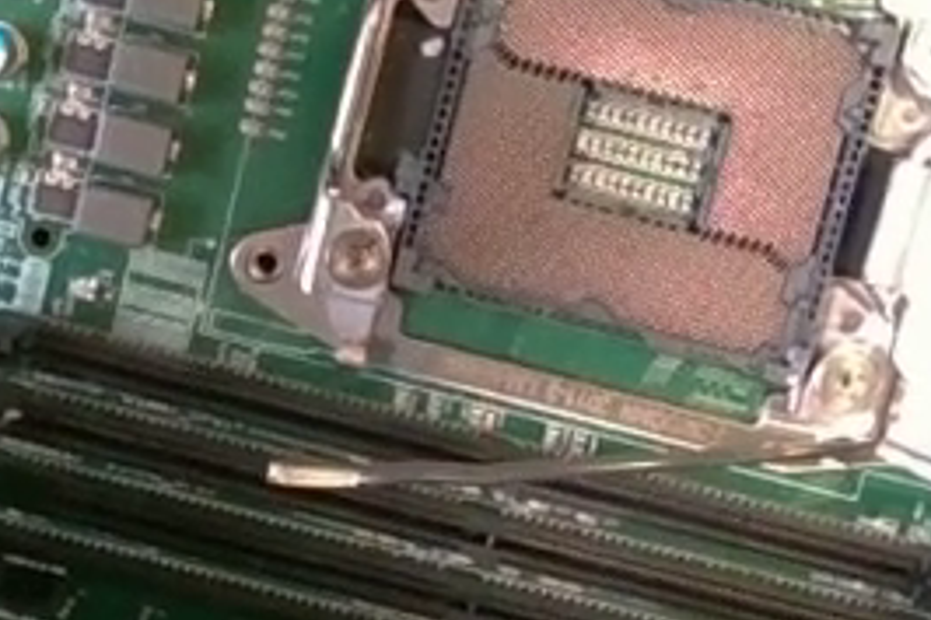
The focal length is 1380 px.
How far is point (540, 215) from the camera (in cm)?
19.4
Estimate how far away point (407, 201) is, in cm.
19.5
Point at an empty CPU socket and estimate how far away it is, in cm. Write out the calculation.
Location: (642, 148)
Endpoints: (438, 106), (846, 202)
Apparent span = sqrt((846 - 438)^2 + (202 - 106)^2) = 419 px
True span: about 5.8 cm
Distance = focal length * true span / apparent span = 1380 * 5.8 / 419 = 19.1 cm
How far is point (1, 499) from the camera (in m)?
0.196
